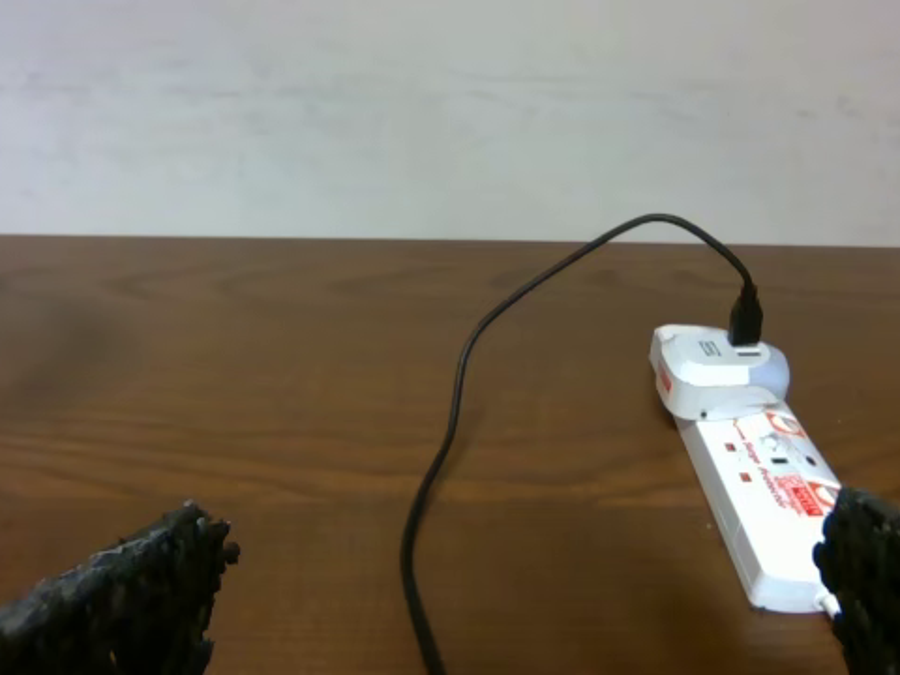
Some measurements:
> how long the socket at 762,477 in real life
A. 15.7 centimeters
B. 10.1 centimeters
C. 6.5 centimeters
B
> I'm trying to tell which is farther from the camera, the charger at 462,375 or the white adapter at 705,366.
A. the charger
B. the white adapter
A
> Tell me if the socket at 762,477 would slide into a 3 centimeters opening without touching the sides.
A. Yes
B. No
B
